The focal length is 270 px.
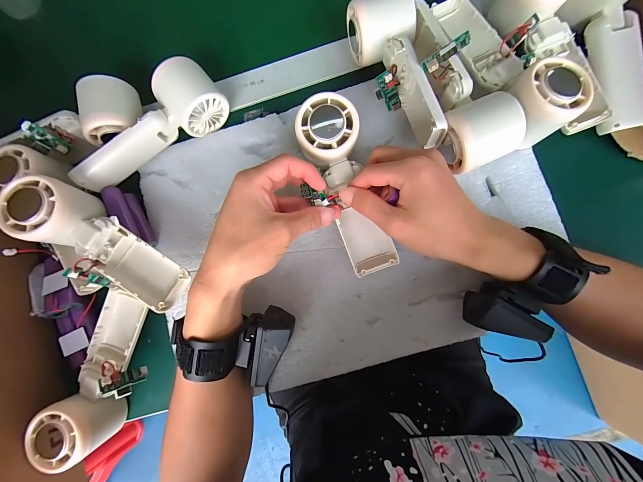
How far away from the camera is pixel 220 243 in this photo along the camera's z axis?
0.640 feet

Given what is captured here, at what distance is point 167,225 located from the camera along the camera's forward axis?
0.969ft

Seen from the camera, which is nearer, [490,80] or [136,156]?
[490,80]

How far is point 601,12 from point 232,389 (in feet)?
1.569

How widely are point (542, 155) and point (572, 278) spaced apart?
5.15 inches

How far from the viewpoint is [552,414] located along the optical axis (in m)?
0.897

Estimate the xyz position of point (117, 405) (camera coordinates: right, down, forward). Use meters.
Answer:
(-0.209, 0.169, 0.277)

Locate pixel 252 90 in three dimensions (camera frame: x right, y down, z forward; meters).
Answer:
(-0.079, -0.174, 0.313)

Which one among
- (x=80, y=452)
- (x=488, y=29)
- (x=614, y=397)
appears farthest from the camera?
(x=614, y=397)

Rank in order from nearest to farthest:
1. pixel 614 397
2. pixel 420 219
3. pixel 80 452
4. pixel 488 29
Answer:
1. pixel 420 219
2. pixel 80 452
3. pixel 488 29
4. pixel 614 397

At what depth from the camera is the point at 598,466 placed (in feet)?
0.593

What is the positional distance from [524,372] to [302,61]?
1154 mm

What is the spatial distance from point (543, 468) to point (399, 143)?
0.283m

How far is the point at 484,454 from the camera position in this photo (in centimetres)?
21.0

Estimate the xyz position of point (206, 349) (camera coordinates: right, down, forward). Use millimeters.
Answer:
(-88, 83, 207)

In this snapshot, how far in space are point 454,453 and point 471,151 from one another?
0.814ft

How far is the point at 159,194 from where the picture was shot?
0.975ft

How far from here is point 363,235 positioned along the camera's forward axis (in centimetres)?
26.7

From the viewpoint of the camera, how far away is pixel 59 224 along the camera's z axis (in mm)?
230

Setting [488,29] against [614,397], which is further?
[614,397]

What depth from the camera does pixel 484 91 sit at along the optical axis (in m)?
0.252

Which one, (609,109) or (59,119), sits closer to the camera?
(609,109)

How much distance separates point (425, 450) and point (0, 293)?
43.4cm
